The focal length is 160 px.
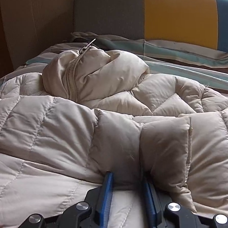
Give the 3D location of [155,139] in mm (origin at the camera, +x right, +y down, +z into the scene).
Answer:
(28, 17, 102)

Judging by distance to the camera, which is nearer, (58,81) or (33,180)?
(33,180)

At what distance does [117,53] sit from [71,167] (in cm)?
15.8

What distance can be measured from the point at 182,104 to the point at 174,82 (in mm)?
41

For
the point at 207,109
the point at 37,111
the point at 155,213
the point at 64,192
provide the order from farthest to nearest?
the point at 207,109, the point at 37,111, the point at 64,192, the point at 155,213

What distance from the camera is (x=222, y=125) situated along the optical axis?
11.4cm

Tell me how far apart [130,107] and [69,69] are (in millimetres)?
95

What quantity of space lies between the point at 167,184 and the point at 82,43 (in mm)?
712

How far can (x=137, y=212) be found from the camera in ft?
0.253

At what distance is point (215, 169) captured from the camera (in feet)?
0.292

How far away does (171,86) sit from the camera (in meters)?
0.192

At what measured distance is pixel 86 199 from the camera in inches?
3.07

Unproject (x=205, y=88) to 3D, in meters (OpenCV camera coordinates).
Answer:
(0.119, -0.038, 0.182)

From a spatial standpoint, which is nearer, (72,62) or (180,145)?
(180,145)

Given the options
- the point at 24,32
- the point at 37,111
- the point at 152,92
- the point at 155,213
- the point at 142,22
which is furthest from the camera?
the point at 24,32

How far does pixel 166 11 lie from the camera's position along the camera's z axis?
0.630 metres

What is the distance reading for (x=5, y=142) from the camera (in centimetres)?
11.4

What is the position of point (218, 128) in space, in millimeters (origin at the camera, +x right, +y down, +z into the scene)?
(88, 9, 111)

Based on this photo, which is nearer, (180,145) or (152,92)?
(180,145)

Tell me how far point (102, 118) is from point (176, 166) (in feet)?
0.209

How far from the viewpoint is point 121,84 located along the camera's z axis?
0.635 feet

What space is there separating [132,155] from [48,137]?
0.067m

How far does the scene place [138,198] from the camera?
0.091 meters
